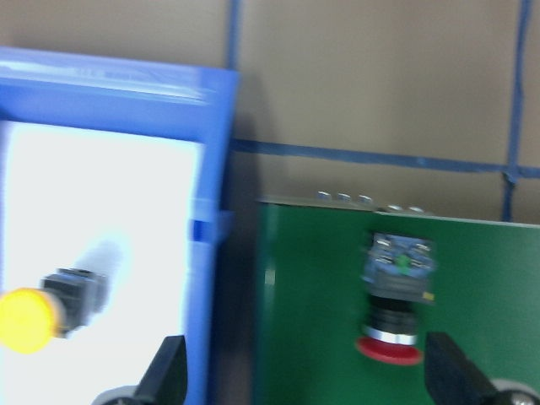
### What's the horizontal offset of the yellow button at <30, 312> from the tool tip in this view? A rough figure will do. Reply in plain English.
Something like 15 centimetres left.

